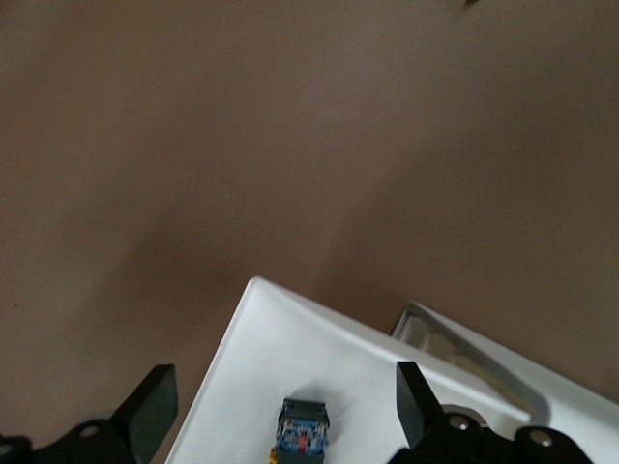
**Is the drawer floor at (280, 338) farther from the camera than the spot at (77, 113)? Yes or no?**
no

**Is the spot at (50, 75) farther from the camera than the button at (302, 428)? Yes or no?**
yes

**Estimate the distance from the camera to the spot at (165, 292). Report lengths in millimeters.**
490 mm

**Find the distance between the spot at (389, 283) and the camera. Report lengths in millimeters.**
505 mm

